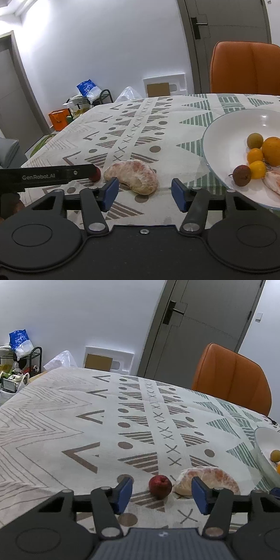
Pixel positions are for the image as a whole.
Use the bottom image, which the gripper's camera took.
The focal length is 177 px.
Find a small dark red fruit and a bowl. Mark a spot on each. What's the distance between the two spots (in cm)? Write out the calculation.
Small dark red fruit: at (160, 485), depth ≈ 17.5 cm
Bowl: at (266, 446), depth ≈ 32.9 cm
Gap in the image plane ≈ 22.3 cm
Depth gap = 32.9 - 17.5 = 15.4 cm
Total distance = √(gap in the image plane² + depth gap²) = √(22.3² + 15.4²) = 27.1 cm
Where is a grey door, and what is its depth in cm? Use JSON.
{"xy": [195, 324], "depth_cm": 135.1}
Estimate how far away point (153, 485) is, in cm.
17.5
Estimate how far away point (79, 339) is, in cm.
129.0
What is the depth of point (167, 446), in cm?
24.2
